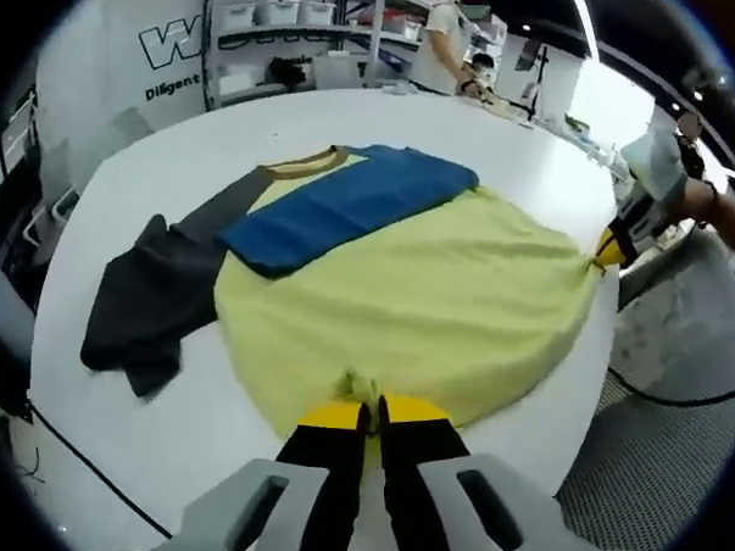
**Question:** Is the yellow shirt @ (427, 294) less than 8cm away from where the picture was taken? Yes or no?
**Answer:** No

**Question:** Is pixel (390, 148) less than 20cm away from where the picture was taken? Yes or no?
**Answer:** No

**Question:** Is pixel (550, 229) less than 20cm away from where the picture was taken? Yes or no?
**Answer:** No

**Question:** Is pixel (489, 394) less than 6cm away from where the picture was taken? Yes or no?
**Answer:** No

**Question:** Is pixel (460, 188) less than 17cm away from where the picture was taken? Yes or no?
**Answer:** No

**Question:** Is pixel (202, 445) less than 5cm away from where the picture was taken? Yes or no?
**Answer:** No

